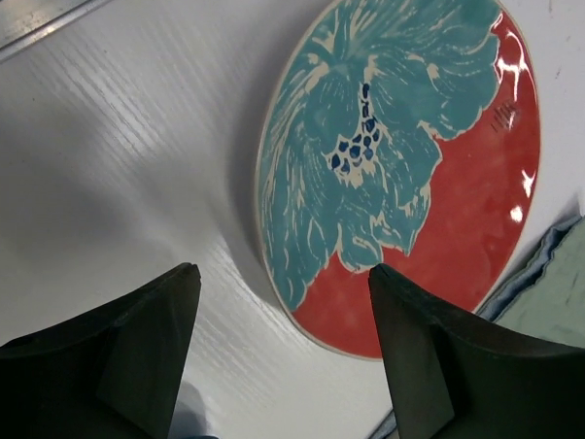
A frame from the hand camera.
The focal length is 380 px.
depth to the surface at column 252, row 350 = 20 centimetres
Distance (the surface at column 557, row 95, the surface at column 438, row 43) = 16 centimetres
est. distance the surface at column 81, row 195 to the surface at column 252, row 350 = 11 centimetres
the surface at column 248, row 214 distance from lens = 19 centimetres
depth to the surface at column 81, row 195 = 15 centimetres
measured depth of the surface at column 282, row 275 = 18 centimetres
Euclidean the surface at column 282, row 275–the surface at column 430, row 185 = 12 centimetres
